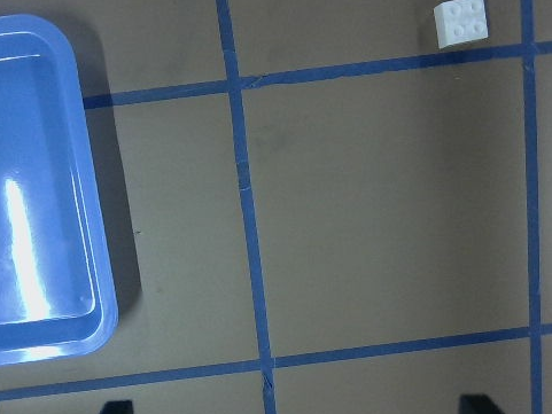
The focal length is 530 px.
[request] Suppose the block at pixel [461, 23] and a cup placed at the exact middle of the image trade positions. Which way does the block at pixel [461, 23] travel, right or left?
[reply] Left
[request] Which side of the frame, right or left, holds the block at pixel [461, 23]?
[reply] Right
